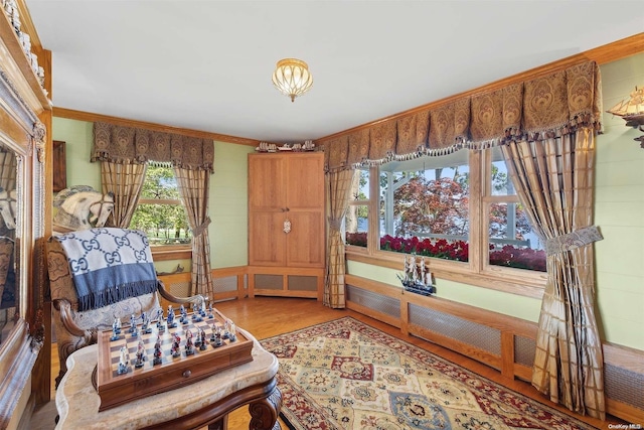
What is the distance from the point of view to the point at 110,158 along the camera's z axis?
11.0 feet

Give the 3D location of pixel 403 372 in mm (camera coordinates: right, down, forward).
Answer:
(673, 1304, 2393)

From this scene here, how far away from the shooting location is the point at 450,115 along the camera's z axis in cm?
271

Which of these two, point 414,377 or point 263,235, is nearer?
point 414,377

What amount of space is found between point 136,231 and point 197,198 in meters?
1.65

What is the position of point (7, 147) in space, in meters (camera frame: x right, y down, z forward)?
(-1.40, -0.30, 1.28)

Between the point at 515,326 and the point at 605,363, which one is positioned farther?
the point at 515,326

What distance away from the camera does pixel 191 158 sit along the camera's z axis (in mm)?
3900

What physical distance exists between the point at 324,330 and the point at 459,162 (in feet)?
7.49

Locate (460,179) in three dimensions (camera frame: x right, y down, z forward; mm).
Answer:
(1404, -357, 2924)

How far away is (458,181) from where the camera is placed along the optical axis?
2.95m

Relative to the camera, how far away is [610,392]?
74.6 inches

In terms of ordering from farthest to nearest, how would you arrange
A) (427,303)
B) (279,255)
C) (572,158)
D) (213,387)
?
1. (279,255)
2. (427,303)
3. (572,158)
4. (213,387)

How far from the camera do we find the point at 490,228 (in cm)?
267

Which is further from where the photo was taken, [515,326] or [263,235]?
[263,235]

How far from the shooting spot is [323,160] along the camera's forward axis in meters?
4.15

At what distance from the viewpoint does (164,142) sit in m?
3.71

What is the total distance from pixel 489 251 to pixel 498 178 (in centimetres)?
67

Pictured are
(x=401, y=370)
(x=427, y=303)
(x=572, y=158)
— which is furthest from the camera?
(x=427, y=303)

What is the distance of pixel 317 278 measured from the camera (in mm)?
4203

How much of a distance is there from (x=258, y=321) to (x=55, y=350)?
1.92 m

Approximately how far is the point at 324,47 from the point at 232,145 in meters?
2.76

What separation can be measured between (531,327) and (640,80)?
1815mm
